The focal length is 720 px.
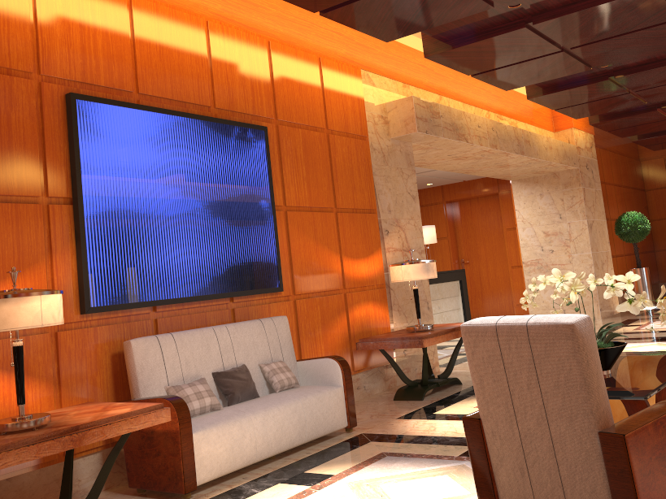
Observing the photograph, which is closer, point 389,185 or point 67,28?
point 67,28

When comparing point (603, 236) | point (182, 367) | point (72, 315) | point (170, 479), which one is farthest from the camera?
point (603, 236)

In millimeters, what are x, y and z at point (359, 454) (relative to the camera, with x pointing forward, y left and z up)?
(4939, -174, -1374)

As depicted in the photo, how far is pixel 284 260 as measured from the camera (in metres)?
6.37

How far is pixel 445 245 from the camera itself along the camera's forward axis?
16.1m

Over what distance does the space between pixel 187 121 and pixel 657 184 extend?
16.3 m

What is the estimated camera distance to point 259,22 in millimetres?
6506

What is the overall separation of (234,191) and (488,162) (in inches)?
241

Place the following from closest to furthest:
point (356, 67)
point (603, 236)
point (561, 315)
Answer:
1. point (561, 315)
2. point (356, 67)
3. point (603, 236)

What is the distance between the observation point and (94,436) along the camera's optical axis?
362 centimetres

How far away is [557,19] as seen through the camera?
251 inches

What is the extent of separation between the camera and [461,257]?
1631 centimetres

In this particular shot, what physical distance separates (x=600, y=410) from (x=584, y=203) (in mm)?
11272

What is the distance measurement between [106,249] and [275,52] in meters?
2.76

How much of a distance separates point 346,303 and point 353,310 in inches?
4.5

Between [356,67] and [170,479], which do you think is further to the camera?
[356,67]

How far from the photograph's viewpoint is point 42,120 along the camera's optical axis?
455cm

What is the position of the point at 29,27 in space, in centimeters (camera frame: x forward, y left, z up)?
(453, 195, 143)

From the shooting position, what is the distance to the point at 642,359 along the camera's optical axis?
4504 mm

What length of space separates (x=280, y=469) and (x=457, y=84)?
265 inches

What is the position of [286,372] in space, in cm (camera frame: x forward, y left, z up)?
(552, 35, -93)

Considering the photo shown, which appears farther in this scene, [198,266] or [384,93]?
[384,93]

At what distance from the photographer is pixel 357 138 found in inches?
301
